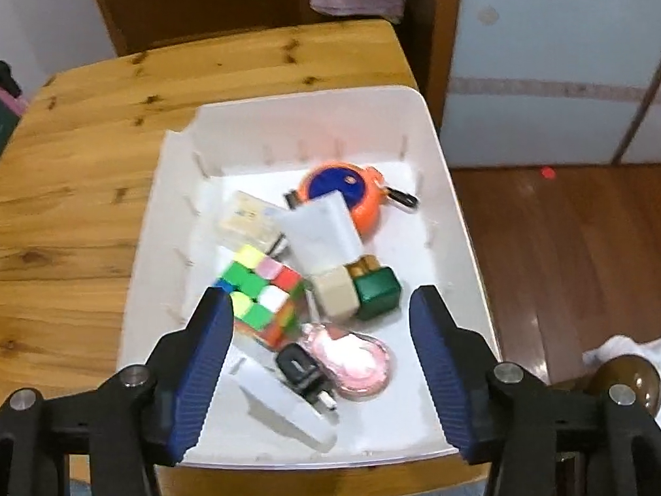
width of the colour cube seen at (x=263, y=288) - 6.7cm.
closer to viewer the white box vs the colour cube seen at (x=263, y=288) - The colour cube.
